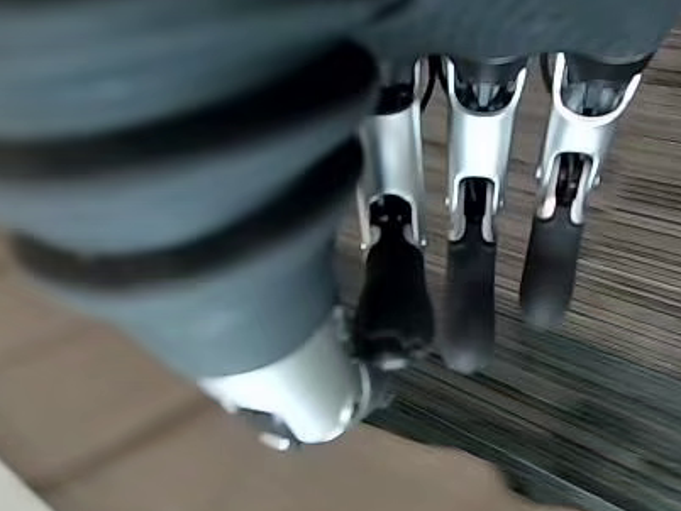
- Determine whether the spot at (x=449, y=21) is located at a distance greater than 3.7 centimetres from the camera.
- yes
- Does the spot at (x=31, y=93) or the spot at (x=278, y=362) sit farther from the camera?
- the spot at (x=278, y=362)
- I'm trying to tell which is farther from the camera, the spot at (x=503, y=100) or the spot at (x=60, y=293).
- the spot at (x=503, y=100)
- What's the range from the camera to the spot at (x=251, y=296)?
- 6.9 centimetres
